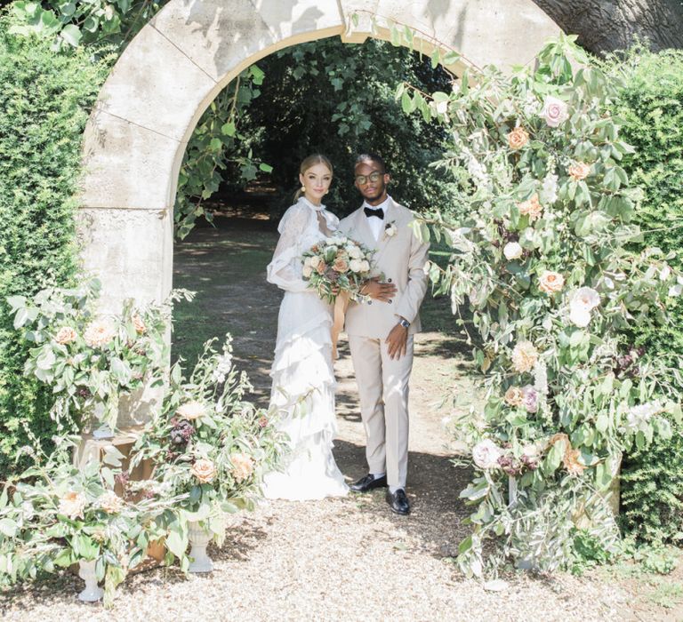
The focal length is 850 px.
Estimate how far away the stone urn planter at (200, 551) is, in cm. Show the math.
Edges: (197, 522), (196, 574)
Physical size ≈ 27.4 cm
Size in the image = sqrt((197 - 196)^2 + (574 - 522)^2) = 52 px
Depth = focal length * physical size / size in the image = 850 * 27.4 / 52 = 447.9 cm
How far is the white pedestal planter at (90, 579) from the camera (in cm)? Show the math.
Edges: (90, 561), (90, 602)
Physical size ≈ 20.8 cm
Size in the image = 602 - 561 = 41 px
Depth = focal length * physical size / size in the image = 850 * 20.8 / 41 = 431.2 cm
